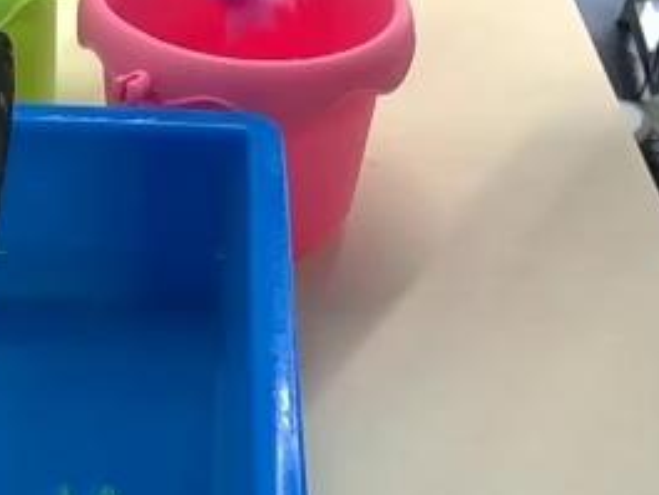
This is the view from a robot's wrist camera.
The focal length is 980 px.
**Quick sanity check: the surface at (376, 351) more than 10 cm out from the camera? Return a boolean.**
true

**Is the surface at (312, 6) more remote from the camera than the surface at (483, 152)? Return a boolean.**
false

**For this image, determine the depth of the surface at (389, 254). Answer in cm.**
34.6

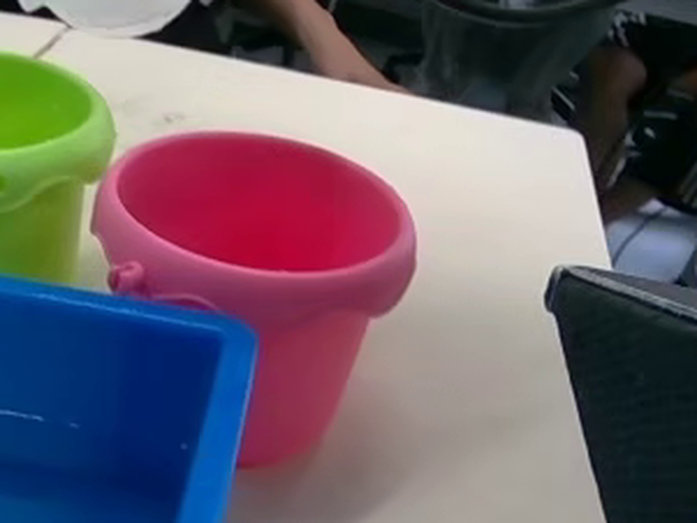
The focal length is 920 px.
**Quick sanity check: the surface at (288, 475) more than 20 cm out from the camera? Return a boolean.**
true

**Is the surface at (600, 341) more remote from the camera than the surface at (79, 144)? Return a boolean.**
false

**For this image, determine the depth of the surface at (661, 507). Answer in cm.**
8.1

